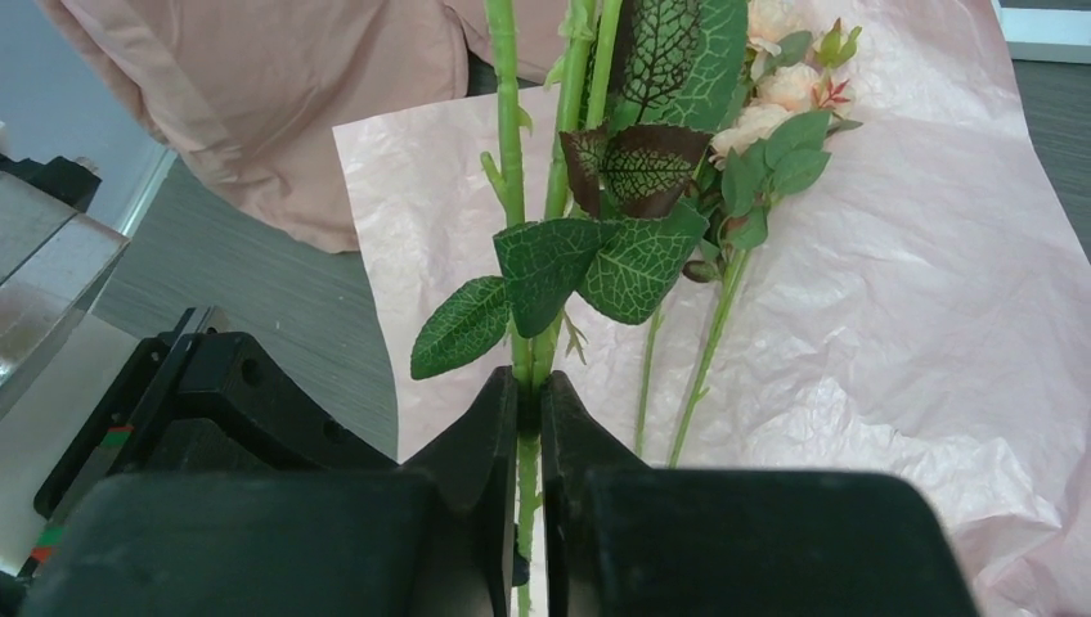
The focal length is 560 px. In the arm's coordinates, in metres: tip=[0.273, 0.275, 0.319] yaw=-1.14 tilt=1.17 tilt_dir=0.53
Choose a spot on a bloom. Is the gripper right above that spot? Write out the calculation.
Bloom: at (785, 89)
Going straight down, the gripper lands at: (527, 382)
Gap right in the image ≈ 0.139 m
Gap up in the image ≈ 0.250 m
Image right, in the arm's axes = (cos(yaw), sin(yaw)) = (cos(-1.14), sin(-1.14)) = (0.418, -0.909)
Image up, in the arm's axes = (-sin(yaw), cos(yaw)) = (0.909, 0.418)
Move = gap right × image right + gap up × image up = 0.139 × (0.418, -0.909) + 0.250 × (0.909, 0.418) = (0.285, -0.022) m
Goal = tip + move = (0.273, 0.275) + (0.285, -0.022) = (0.558, 0.253) m
Length of the move = √(0.285² + (-0.022)²) = 0.286 m
Lined up (within 0.02 m)? 0.286 ≥ 0.02, so no
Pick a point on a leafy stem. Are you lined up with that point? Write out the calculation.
Leafy stem: at (732, 277)
Going straight down, the gripper lands at: (527, 382)
Gap right in the image ≈ 0.092 m
Gap up in the image ≈ 0.122 m
Image right, in the arm's axes = (cos(yaw), sin(yaw)) = (cos(-1.14), sin(-1.14)) = (0.418, -0.909)
Image up, in the arm's axes = (-sin(yaw), cos(yaw)) = (0.909, 0.418)
Move = gap right × image right + gap up × image up = 0.092 × (0.418, -0.909) + 0.122 × (0.909, 0.418) = (0.149, -0.033) m
Goal = tip + move = (0.273, 0.275) + (0.149, -0.033) = (0.422, 0.242) m
Length of the move = √(0.149² + (-0.033)²) = 0.153 m
Lined up (within 0.02 m)? 0.153 ≥ 0.02, so no
